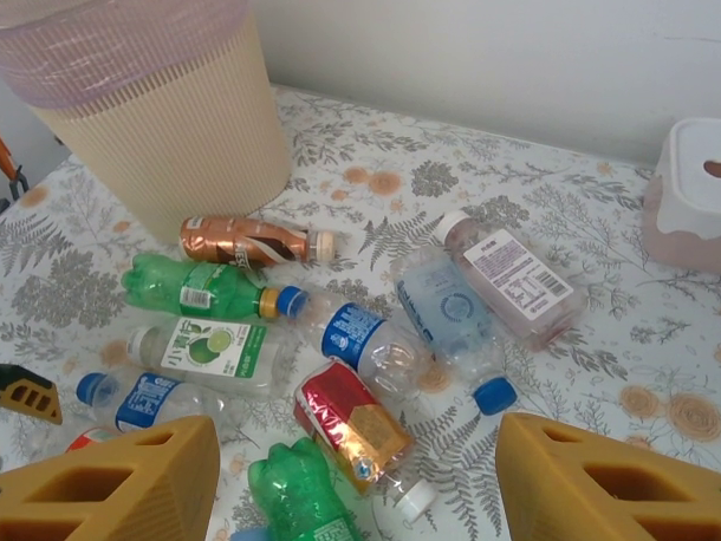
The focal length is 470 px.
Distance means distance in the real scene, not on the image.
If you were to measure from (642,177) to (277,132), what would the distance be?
1.387 feet

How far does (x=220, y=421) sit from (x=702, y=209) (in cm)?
45.7

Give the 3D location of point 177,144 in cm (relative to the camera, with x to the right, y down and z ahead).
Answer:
(-18.2, -12.5, 45.9)

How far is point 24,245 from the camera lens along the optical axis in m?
0.606

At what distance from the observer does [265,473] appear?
353mm

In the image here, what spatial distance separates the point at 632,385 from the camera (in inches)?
15.85

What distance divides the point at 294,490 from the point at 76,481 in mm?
303

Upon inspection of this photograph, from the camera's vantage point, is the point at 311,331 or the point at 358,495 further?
the point at 311,331

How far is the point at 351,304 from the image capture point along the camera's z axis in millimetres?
426

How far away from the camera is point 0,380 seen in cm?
30.2

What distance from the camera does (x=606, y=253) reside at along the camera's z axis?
0.480 metres

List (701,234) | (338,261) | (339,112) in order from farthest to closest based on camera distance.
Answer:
(339,112) > (338,261) > (701,234)

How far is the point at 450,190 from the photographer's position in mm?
557

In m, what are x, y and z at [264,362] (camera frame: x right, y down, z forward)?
(-0.087, 0.082, 0.418)

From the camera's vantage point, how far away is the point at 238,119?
480 mm

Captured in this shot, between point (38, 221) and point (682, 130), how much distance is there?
0.777 metres

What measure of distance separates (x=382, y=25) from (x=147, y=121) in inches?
13.49

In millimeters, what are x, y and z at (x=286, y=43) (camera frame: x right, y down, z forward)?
(-114, -350, 710)

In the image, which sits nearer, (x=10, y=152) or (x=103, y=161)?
(x=103, y=161)

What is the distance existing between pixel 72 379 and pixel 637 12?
27.02 inches

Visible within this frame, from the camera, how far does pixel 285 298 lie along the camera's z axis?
0.456 meters

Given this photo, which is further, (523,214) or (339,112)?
(339,112)

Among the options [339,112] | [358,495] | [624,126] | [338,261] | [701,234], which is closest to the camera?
[358,495]
